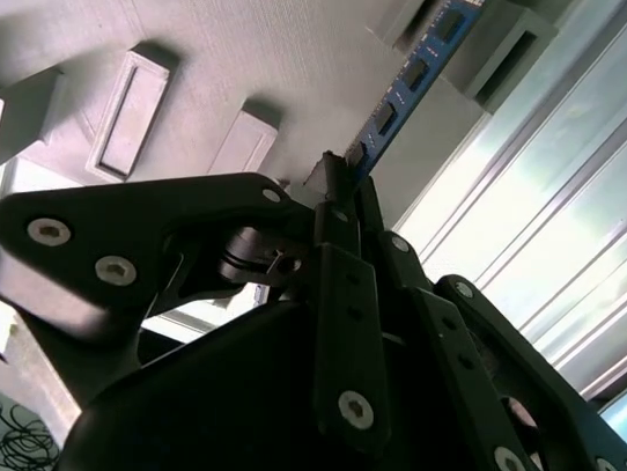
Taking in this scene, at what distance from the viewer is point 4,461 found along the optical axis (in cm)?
154.2

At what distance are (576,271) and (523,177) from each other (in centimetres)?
7.0

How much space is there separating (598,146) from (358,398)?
19.6cm

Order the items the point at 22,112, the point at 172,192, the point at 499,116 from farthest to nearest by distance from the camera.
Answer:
the point at 499,116
the point at 22,112
the point at 172,192

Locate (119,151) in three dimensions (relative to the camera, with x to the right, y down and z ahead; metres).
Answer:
(-0.082, -0.036, 0.191)

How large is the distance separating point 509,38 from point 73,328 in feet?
0.52

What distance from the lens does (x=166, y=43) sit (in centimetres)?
17.6

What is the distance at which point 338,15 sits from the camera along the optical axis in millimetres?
171

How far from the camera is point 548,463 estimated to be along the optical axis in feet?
0.30

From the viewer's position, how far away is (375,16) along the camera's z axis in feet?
0.56

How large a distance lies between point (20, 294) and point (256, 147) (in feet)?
0.42

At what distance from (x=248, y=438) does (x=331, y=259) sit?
0.04 metres

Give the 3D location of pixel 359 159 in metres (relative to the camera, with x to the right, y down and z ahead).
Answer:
(0.015, -0.025, 0.151)

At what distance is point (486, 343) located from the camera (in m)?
0.11

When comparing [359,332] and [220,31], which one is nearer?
[359,332]

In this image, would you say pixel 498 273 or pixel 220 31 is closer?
pixel 220 31

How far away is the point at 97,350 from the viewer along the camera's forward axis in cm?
7.2

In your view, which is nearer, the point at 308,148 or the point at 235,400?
the point at 235,400

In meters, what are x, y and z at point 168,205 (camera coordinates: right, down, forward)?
(-0.030, -0.006, 0.094)

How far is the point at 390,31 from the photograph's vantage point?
0.16 meters

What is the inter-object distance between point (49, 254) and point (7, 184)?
0.18 metres

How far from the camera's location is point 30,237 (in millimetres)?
72

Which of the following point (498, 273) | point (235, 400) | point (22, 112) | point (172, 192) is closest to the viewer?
point (235, 400)
